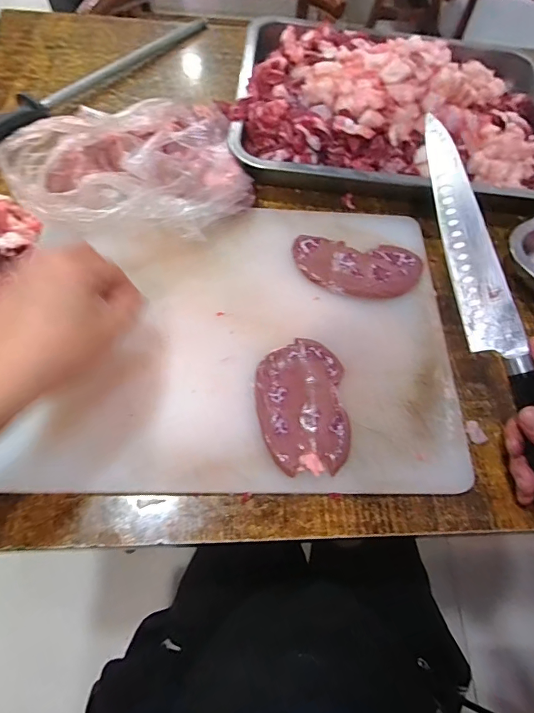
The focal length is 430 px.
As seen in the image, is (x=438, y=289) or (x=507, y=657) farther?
(x=507, y=657)

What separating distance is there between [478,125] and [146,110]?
0.362 metres

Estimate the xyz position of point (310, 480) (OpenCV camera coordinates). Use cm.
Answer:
(3.4, 9.7, 33.2)

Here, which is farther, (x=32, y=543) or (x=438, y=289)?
(x=438, y=289)

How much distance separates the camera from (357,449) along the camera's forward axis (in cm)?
34.3

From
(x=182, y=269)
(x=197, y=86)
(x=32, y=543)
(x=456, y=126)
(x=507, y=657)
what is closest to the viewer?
(x=32, y=543)

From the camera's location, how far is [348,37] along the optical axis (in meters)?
0.524

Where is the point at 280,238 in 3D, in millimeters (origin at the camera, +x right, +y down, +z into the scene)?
(14, -121, 434)

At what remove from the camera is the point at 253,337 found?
1.261ft

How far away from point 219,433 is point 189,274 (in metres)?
0.159

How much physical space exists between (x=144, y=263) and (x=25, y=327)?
0.611 ft

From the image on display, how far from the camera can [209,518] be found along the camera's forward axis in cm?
32.7

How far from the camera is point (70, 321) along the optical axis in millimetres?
253

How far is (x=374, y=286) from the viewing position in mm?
415

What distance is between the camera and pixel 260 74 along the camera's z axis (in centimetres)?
48.4

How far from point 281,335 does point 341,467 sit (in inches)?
4.99

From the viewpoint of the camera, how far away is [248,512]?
33.2 centimetres

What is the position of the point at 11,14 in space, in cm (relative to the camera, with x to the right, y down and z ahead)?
(-35.9, -48.0, 60.1)

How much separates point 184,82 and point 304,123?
221mm

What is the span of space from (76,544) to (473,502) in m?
0.309

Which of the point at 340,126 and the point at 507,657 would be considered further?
the point at 507,657

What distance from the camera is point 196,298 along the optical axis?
1.312 ft

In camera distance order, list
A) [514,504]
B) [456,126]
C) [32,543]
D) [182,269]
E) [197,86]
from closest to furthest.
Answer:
[32,543] < [514,504] < [182,269] < [456,126] < [197,86]
